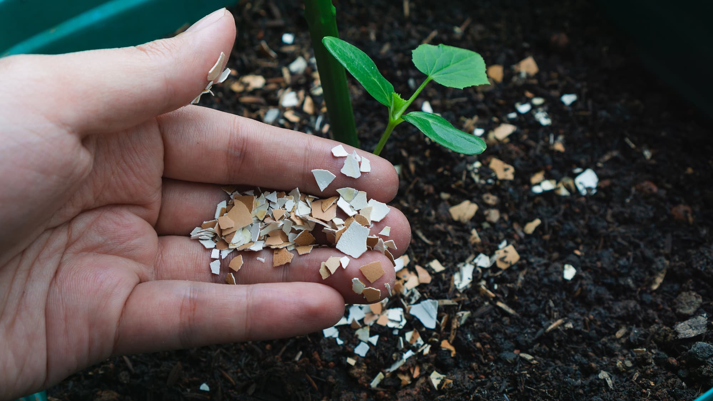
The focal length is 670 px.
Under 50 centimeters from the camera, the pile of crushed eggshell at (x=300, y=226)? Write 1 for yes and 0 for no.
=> 1
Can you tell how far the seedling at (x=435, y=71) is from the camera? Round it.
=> Depth: 23 centimeters.
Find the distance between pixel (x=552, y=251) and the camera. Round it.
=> Roughly 27 centimeters from the viewpoint.
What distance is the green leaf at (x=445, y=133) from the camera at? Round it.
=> Roughly 21 centimeters.
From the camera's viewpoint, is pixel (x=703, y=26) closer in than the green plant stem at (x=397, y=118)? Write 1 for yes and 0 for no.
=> 0
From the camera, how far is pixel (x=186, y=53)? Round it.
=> Roughly 21 centimeters from the viewpoint.
